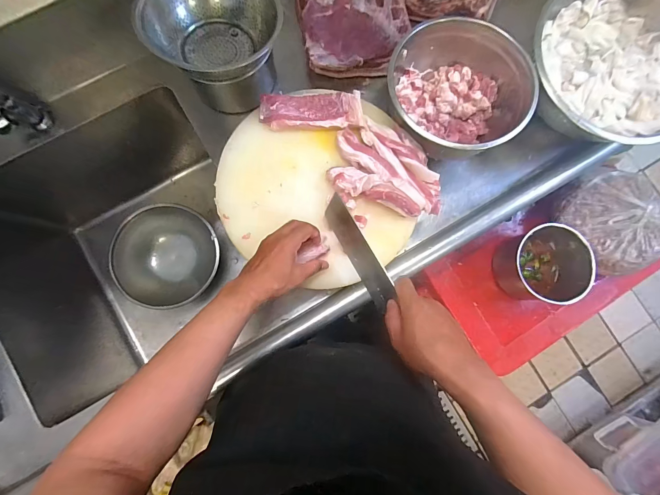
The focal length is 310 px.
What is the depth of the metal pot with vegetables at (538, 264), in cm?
81.3
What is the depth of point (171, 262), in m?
0.819
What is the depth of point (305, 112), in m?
0.536
